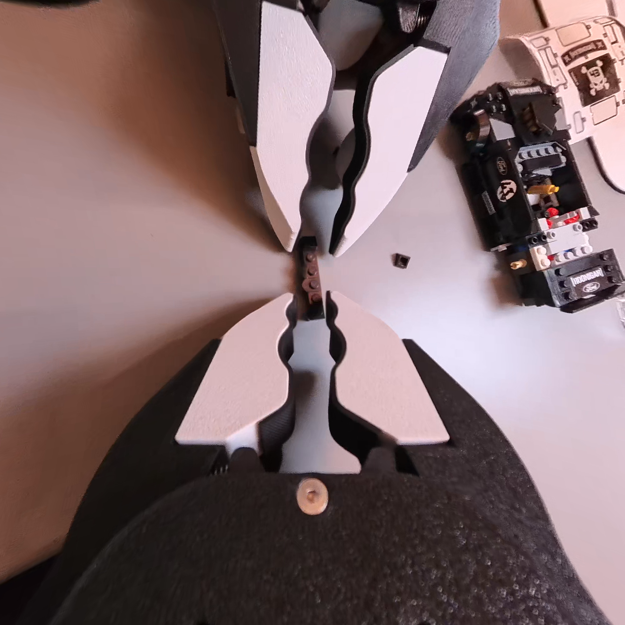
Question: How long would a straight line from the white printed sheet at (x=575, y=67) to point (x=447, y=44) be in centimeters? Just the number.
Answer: 22.4

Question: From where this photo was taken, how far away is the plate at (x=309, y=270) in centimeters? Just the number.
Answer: 15.4

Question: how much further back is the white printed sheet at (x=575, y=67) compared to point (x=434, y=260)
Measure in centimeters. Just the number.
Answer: 3.1

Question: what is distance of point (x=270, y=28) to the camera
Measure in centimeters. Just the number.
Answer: 8.7

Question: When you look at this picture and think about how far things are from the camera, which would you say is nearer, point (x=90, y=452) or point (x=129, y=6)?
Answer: point (x=90, y=452)

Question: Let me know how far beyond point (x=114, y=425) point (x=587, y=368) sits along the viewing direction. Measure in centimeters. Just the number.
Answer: 6.7

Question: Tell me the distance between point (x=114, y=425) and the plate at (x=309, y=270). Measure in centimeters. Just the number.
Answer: 12.9

